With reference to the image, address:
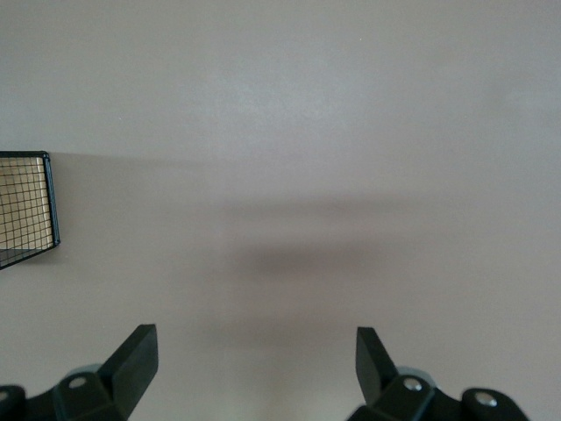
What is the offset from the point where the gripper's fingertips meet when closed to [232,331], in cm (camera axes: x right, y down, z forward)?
(-7.7, 15.0, 42.8)

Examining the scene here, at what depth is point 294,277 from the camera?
1.873 feet

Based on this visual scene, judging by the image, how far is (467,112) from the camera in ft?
1.698

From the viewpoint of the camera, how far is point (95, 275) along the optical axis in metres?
0.579

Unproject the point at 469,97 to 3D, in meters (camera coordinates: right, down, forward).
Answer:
(0.285, -0.174, 0.514)

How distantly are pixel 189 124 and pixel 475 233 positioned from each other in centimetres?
49.3

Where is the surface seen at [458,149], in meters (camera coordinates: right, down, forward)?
(0.276, -0.098, 0.528)

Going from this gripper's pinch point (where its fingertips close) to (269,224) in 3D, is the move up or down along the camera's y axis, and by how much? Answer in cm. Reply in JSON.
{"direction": "up", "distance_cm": 4.0}

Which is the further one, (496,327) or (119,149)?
(496,327)

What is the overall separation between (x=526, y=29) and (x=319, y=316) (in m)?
0.544

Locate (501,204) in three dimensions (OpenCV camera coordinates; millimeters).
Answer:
(353, -11, 542)

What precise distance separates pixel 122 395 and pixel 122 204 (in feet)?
1.609

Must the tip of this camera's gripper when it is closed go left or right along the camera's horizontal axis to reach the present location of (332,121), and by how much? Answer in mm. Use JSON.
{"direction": "right", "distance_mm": 88}

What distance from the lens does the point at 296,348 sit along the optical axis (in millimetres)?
595

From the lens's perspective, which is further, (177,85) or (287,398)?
(287,398)

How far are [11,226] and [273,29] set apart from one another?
50.7 centimetres

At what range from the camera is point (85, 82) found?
1.712 ft

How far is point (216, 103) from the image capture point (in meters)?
0.523

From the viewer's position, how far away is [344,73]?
512 millimetres

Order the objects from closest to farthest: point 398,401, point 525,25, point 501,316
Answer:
1. point 398,401
2. point 525,25
3. point 501,316

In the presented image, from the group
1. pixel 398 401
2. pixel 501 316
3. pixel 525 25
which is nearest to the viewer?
pixel 398 401

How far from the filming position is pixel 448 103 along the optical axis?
51.6 centimetres

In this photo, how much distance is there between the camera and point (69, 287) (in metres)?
0.583

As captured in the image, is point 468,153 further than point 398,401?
Yes

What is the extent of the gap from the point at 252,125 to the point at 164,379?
47.7cm

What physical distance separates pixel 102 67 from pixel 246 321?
18.47 inches

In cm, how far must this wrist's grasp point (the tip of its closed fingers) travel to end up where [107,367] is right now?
6.9
